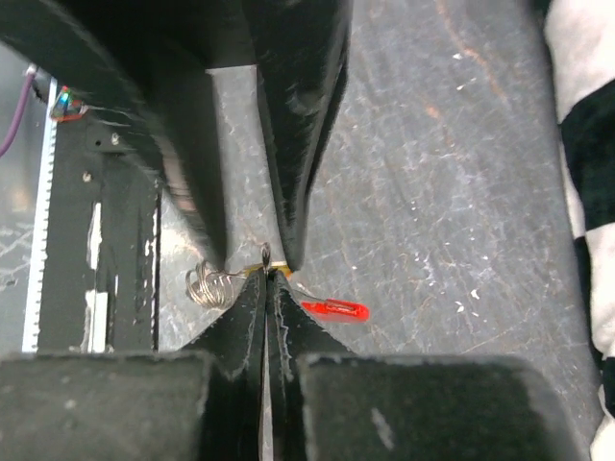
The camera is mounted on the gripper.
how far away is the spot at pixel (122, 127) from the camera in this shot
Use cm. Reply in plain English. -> From where the picture was taken, the spot at pixel (122, 127) is about 10.7cm away.
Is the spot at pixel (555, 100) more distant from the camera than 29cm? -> Yes.
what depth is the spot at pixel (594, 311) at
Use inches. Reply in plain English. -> The range from the camera to the spot at pixel (594, 311) is 18.7in.
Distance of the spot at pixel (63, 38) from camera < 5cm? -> No.
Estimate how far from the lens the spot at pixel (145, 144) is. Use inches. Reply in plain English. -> The camera sees the spot at pixel (145, 144) at a depth of 4.5in.
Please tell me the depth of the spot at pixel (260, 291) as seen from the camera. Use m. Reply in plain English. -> The distance from the camera to the spot at pixel (260, 291) is 0.118m.
